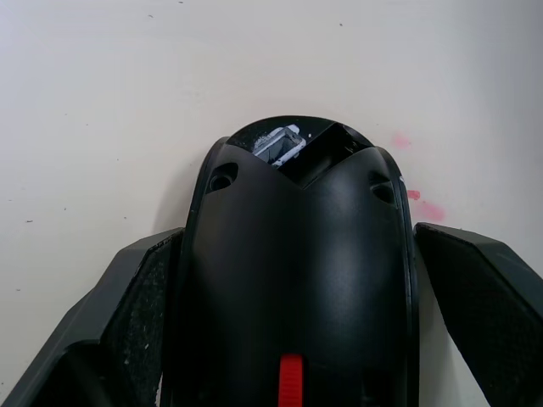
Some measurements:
| deeper of the spot at [370, 153] and the spot at [329, 326] | spot at [370, 153] |
| depth to the spot at [337, 298] (cm) | 7.6 |
| depth difference (the spot at [254, 119] farther than the spot at [212, 179]) (cm) | 4.1 |
| the spot at [370, 153] / the spot at [212, 179] distance (cm) | 4.5 |
| the spot at [337, 298] to the spot at [329, 326] straight line (cm) | 0.6 |
